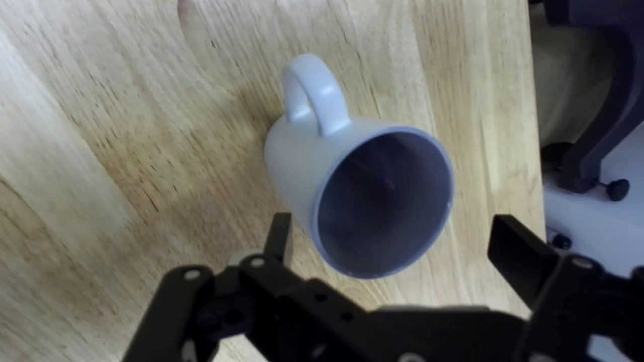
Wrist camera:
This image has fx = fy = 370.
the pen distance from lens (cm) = can't see any pen
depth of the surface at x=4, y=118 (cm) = 22.0
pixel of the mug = x=297, y=160
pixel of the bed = not in this picture
